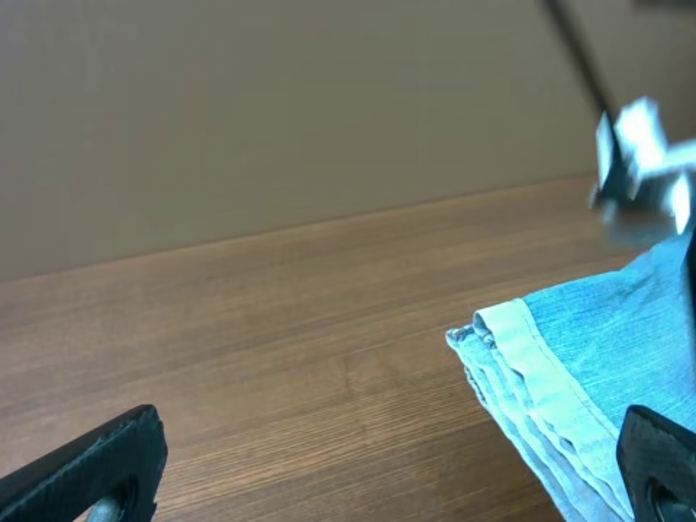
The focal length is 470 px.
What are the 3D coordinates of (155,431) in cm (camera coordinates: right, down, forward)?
(-3.8, 3.4, 9.8)

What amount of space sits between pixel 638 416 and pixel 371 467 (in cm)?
23.6

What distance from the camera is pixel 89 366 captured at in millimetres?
421

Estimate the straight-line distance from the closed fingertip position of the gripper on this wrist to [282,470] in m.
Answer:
0.234

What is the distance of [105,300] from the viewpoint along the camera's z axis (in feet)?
1.687

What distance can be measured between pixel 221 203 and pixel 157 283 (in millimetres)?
121

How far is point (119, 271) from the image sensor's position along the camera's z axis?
1.871ft

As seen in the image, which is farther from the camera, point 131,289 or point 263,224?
point 263,224

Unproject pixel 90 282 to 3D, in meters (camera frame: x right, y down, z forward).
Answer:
(-0.286, 0.024, 0.557)

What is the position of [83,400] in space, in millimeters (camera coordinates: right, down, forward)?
(-203, 108, 383)

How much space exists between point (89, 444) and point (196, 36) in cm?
50.0

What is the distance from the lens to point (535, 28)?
0.558m

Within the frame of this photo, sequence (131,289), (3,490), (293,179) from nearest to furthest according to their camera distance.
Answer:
(3,490)
(131,289)
(293,179)

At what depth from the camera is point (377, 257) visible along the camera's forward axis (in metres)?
0.530

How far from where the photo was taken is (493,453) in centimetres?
28.9

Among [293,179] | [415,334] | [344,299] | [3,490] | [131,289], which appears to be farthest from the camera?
[293,179]

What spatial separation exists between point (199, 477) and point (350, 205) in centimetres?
39.8

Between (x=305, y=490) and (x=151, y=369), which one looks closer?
(x=305, y=490)

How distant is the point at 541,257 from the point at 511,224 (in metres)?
0.089

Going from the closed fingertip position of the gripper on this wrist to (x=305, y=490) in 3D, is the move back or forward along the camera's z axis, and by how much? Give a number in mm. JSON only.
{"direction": "forward", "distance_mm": 192}

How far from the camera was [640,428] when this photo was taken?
8.2 cm

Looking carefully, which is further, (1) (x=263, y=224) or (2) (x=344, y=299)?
(1) (x=263, y=224)

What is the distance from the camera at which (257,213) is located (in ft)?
1.990

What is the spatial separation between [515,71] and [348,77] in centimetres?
21.8

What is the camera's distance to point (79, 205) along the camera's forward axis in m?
0.556

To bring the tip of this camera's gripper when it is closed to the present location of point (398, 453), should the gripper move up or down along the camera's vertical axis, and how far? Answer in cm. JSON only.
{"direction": "down", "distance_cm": 9.0}

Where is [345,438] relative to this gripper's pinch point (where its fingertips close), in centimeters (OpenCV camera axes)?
(-1.0, 8.5, 22.1)
